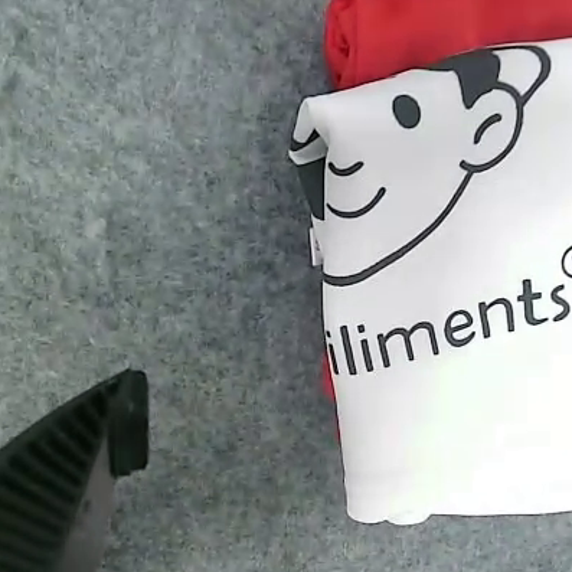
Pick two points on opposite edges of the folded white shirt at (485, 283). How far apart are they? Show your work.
True span ≈ 16.6 cm
Edge pixels: (462, 55), (510, 513)
Span in pixels = √((510 − 462)² + (513 − 55)²) = 461 px
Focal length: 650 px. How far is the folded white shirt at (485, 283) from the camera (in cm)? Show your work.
Distance from the camera = focal length × true span ÷ span in pixels = 650 × 16.6 ÷ 461 = 23.4 cm
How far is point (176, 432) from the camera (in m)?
0.267
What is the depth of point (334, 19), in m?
0.231
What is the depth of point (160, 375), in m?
0.262
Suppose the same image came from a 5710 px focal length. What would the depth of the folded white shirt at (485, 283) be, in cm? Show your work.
Distance from the camera = focal length × true span ÷ span in pixels = 5710 × 16.6 ÷ 461 = 205.6 cm
